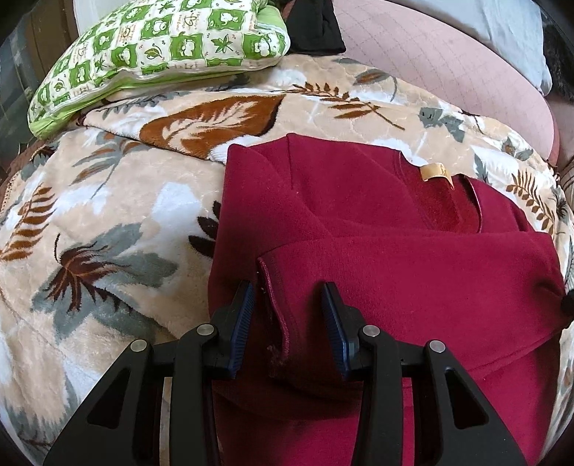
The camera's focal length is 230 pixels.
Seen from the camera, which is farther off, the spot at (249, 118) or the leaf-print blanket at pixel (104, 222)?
the spot at (249, 118)
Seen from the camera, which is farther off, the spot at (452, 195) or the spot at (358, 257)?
the spot at (452, 195)
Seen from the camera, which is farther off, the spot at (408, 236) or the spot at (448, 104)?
the spot at (448, 104)
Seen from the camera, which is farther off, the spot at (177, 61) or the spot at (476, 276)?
the spot at (177, 61)
